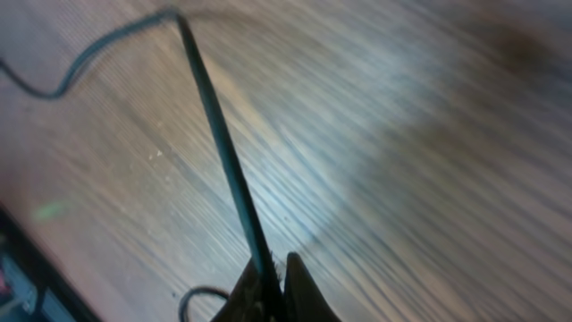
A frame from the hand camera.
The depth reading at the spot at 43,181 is 12 inches.
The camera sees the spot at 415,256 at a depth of 6 inches.
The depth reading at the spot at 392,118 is 5 inches.
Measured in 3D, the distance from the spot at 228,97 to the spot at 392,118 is 4 inches.
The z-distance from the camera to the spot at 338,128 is 6 inches.
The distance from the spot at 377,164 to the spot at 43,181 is 14 inches.
